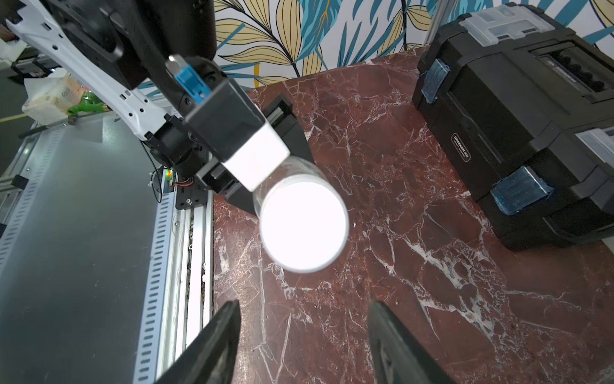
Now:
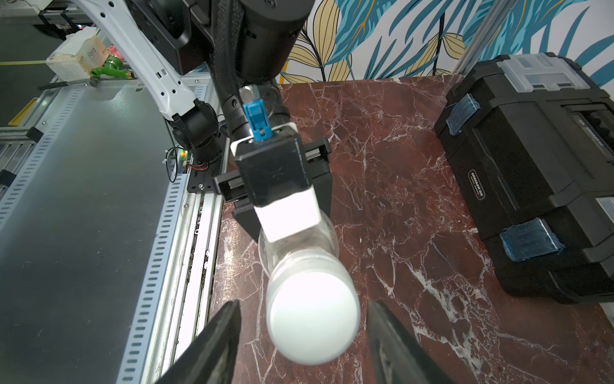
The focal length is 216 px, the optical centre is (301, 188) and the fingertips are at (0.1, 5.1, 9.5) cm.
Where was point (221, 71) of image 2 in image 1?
[151, 66]
